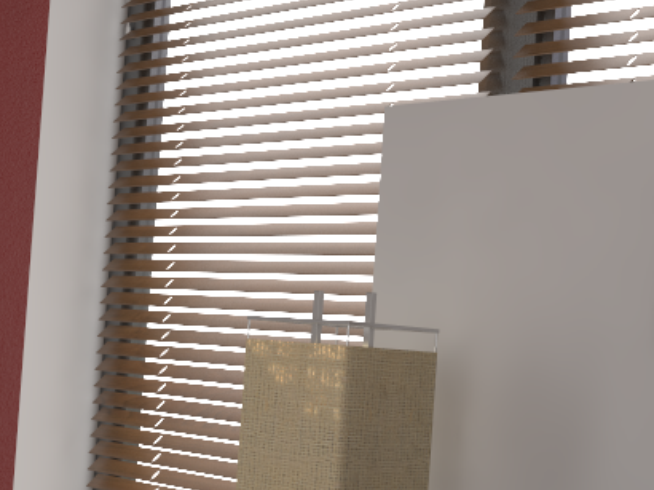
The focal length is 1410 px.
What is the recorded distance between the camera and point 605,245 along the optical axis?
1851 millimetres

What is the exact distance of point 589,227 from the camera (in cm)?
187

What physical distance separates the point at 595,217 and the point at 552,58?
0.53m

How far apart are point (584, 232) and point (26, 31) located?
150 cm

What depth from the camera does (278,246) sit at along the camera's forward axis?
8.65 feet

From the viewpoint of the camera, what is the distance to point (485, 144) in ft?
6.53

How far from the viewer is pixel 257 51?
106 inches

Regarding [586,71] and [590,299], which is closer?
[590,299]

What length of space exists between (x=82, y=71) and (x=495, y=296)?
131 centimetres

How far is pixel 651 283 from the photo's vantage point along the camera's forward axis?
71.0 inches

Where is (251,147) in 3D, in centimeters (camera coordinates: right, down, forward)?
(-15, -19, 279)

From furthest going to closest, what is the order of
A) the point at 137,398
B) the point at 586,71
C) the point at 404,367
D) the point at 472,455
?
the point at 137,398 → the point at 586,71 → the point at 472,455 → the point at 404,367

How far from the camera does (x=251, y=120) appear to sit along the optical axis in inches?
107

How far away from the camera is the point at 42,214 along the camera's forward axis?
2872mm

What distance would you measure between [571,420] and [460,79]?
73 cm

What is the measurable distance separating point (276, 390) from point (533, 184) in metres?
0.45

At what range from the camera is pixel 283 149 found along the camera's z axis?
2.67 metres

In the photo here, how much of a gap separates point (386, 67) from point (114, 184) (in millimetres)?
745

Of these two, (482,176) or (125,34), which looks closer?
(482,176)

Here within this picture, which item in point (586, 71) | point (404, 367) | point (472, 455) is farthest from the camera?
point (586, 71)

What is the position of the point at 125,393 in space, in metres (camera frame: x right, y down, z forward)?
(-0.42, 0.31, 2.91)

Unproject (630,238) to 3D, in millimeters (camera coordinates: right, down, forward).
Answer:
(376, -7, 1829)

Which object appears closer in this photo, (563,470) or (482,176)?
(563,470)
